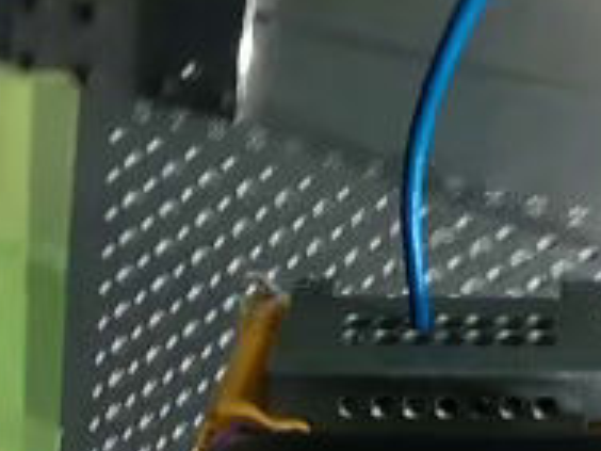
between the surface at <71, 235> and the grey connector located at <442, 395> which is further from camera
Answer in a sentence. I'd go with the surface at <71, 235>.
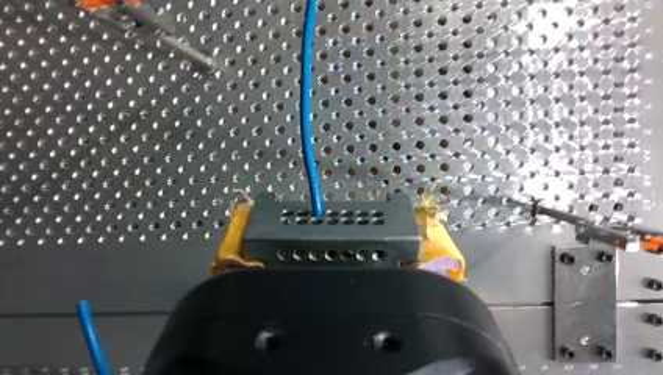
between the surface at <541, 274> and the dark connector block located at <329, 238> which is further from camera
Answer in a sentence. I'd go with the surface at <541, 274>.
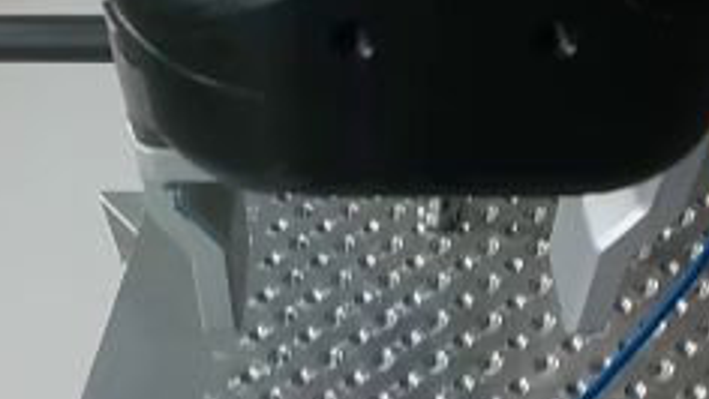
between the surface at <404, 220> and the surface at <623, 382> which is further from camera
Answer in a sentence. I'd go with the surface at <404, 220>.
